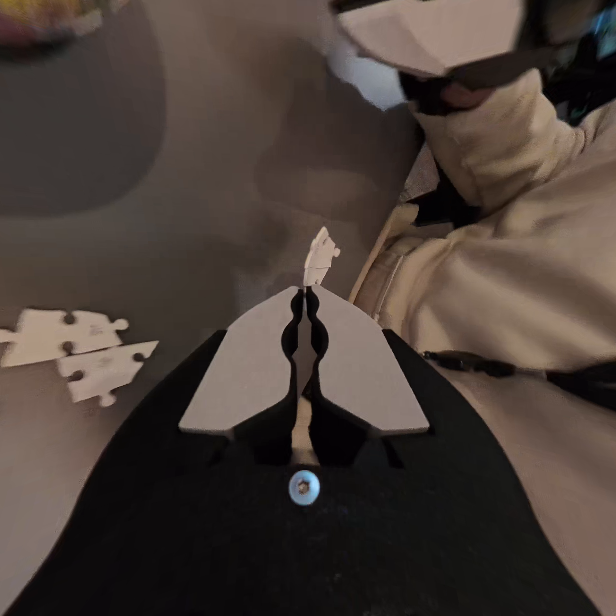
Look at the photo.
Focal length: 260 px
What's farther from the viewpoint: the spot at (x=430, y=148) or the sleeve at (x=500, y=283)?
The spot at (x=430, y=148)

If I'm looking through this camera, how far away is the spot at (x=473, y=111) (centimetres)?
Approximately 22.2 cm

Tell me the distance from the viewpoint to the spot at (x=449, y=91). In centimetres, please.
Approximately 18.3 cm

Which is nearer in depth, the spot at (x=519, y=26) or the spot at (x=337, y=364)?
The spot at (x=337, y=364)

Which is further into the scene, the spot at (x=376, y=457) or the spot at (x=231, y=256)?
The spot at (x=231, y=256)

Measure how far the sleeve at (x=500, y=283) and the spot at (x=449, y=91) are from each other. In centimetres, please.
Approximately 15.8 cm

